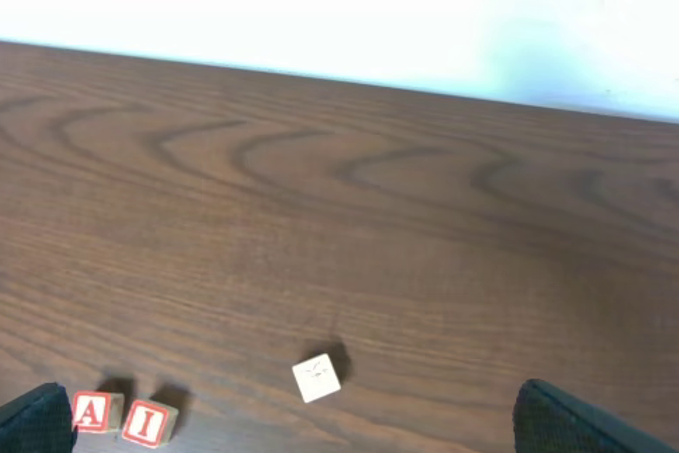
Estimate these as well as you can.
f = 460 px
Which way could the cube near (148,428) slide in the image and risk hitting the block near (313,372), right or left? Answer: right
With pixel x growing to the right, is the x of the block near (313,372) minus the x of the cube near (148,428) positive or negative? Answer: positive
